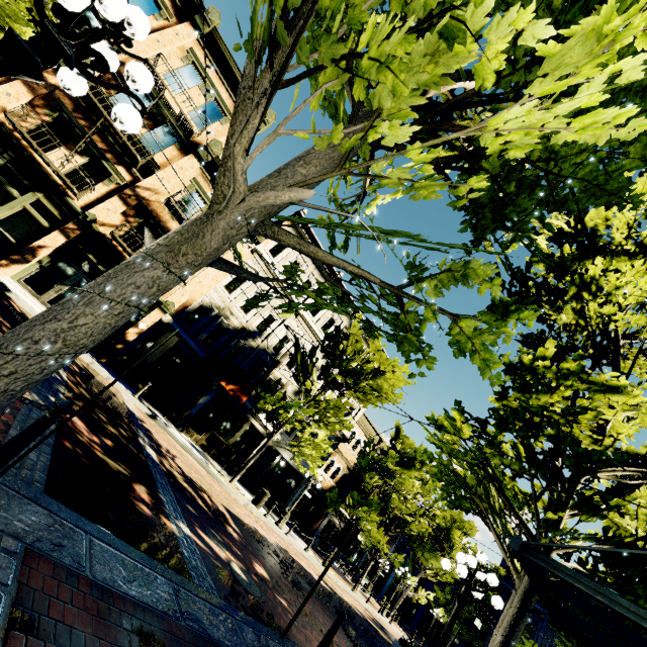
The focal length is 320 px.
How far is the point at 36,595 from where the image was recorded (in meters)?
2.36

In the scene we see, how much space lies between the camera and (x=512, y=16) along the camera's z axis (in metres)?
0.81

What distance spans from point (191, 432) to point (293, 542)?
8.26m

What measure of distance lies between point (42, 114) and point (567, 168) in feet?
62.5

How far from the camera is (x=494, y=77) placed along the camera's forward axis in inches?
33.9

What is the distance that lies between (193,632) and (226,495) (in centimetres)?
1124

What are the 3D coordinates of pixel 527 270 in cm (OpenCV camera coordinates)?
(700, -182, 1111)

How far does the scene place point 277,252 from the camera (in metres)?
21.1

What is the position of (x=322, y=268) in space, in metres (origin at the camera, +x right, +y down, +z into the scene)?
(0.00, -0.50, 2.92)

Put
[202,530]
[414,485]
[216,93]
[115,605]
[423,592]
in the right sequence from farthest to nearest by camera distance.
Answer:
[423,592]
[414,485]
[216,93]
[202,530]
[115,605]

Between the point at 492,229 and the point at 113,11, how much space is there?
397cm

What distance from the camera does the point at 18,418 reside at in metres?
4.64

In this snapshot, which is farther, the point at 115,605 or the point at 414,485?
the point at 414,485

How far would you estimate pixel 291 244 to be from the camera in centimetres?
254

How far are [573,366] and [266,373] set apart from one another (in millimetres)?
16593

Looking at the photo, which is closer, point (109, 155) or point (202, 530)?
point (202, 530)

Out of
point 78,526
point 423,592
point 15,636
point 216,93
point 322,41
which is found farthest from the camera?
point 423,592

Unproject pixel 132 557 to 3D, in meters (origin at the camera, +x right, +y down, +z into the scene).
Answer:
(-2.17, 2.67, 3.69)

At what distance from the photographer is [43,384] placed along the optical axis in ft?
22.0

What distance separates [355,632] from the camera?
37.7 feet

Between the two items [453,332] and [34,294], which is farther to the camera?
[34,294]

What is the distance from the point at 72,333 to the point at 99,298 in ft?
0.78

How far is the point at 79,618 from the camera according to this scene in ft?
8.16
